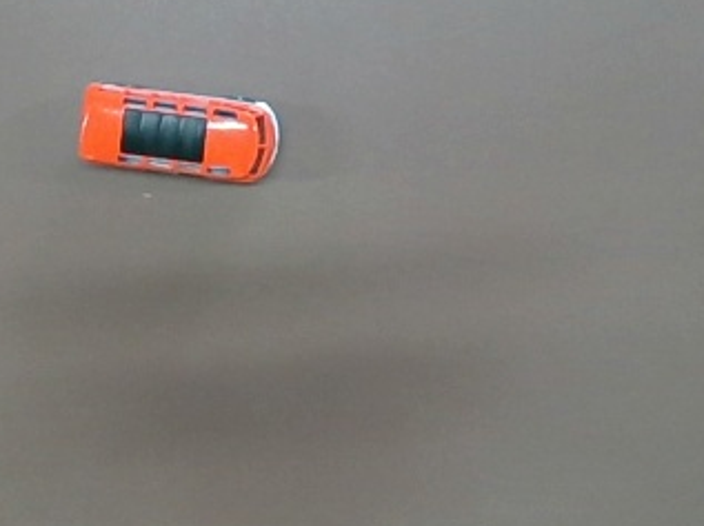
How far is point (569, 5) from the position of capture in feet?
1.842

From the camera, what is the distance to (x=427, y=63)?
1.842 ft

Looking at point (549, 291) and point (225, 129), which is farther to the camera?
point (549, 291)

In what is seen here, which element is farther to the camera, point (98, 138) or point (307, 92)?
point (307, 92)

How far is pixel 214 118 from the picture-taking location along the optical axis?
0.504 metres

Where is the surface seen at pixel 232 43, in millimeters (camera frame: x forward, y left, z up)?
(547, 78, 142)

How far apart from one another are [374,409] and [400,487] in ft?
0.203

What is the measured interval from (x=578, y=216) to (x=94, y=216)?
1.063 feet

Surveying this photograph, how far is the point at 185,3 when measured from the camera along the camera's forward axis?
539 mm

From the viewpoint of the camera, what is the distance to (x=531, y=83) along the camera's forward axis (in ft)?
1.872

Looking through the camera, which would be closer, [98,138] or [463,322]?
[98,138]

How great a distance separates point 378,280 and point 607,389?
0.178m

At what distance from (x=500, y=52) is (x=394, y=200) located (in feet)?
0.386

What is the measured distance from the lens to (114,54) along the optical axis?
0.541 meters

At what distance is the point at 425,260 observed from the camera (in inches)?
23.25

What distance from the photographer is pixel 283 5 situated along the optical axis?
54.5 cm

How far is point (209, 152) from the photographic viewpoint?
1.661ft

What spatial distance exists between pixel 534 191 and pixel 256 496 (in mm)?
287

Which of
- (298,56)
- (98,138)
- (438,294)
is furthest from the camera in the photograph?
(438,294)

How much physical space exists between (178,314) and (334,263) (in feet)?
0.367

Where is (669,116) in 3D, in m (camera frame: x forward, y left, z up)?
(0.583, -0.206, 0.097)

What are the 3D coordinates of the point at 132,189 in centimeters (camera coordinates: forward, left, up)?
(56.2, 14.7, 4.9)

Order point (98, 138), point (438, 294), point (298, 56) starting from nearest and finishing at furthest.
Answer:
point (98, 138) < point (298, 56) < point (438, 294)
